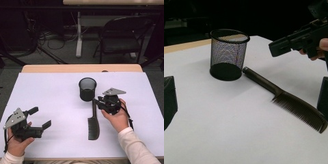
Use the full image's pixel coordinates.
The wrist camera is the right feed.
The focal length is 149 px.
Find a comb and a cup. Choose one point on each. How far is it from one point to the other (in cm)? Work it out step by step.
Comb: at (291, 99), depth ≈ 32.0 cm
Cup: at (229, 54), depth ≈ 31.8 cm
Offset across the image ≈ 16.5 cm
Depth offset = 32.0 - 31.8 = 0.2 cm
Straight-line distance = √(offset across the image² + depth offset²) = √(16.5² + 0.2²) = 16.5 cm
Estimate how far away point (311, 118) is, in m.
0.287
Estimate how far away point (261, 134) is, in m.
0.242
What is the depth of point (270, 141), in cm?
23.4
